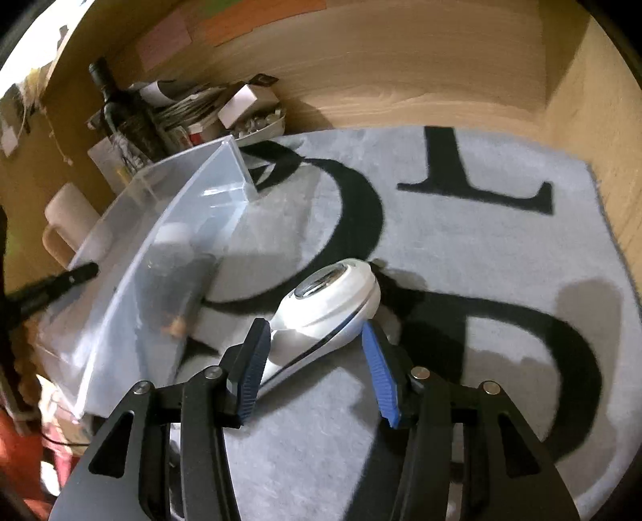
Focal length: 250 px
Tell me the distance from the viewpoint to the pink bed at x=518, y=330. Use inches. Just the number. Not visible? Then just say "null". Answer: null
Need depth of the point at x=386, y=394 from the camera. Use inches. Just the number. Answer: 2.8
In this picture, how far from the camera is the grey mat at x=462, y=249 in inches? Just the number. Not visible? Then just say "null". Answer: 6.1
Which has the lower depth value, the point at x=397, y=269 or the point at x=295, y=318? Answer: point at x=295, y=318
